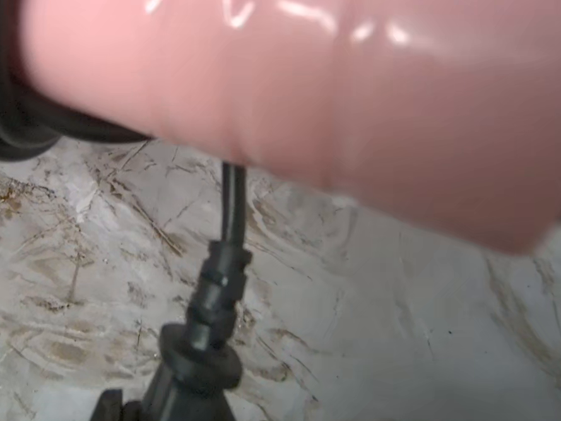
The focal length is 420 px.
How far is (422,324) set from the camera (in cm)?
33.5

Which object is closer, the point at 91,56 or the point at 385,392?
the point at 91,56

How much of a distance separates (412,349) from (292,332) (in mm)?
79

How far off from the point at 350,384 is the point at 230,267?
245mm

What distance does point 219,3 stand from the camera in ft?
0.141

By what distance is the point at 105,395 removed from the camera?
3.25 inches

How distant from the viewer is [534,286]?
374mm

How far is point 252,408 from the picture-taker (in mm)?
277

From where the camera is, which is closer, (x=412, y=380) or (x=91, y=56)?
(x=91, y=56)

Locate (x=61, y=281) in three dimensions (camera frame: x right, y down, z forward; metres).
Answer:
(-0.149, 0.047, 0.268)

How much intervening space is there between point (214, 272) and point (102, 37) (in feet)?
0.148

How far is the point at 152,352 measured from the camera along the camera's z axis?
27.0 cm

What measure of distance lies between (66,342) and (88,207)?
0.297ft

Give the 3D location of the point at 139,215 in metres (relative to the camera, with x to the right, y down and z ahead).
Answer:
(-0.106, 0.004, 0.304)

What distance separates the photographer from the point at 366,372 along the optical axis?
0.308m

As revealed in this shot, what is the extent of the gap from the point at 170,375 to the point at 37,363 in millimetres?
221

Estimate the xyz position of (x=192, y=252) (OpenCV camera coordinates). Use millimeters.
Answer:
(-65, 28, 306)

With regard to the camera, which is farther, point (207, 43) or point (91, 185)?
point (91, 185)

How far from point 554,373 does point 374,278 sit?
120 millimetres

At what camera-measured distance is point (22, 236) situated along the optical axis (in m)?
0.272

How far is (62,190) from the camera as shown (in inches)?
11.56
